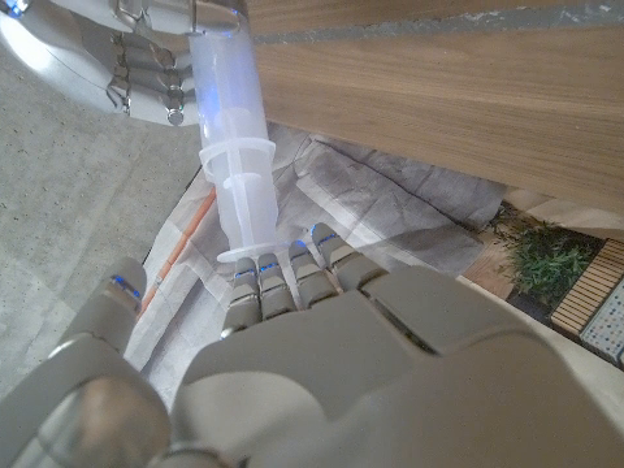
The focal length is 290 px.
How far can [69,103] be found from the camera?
2.050 feet

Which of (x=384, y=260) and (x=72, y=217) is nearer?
(x=384, y=260)

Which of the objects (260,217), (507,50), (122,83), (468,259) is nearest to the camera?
(260,217)

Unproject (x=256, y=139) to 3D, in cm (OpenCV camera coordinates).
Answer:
(-3.5, -5.3, 17.8)

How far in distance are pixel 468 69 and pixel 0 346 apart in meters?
1.14

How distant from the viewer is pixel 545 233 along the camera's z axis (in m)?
0.43

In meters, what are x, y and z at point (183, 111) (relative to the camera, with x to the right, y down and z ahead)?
(-0.108, -0.095, 0.233)

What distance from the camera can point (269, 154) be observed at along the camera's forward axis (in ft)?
0.61

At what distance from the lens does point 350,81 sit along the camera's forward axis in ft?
1.49

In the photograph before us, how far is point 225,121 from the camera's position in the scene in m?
0.17

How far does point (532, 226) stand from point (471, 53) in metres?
0.24

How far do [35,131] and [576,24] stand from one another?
2.967 ft

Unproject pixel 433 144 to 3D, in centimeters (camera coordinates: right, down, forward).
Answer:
(18.3, -12.7, 48.7)

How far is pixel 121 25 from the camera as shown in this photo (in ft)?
0.51

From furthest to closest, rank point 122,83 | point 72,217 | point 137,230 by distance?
point 137,230 → point 72,217 → point 122,83

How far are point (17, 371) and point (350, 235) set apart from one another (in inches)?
39.11

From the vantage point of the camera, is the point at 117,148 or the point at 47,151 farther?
the point at 117,148

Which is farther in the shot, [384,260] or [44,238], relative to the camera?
[44,238]

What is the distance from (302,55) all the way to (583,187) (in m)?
0.40

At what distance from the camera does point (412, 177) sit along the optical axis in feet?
1.84

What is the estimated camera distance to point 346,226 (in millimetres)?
593

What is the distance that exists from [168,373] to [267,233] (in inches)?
26.37

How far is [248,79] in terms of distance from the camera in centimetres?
19.3
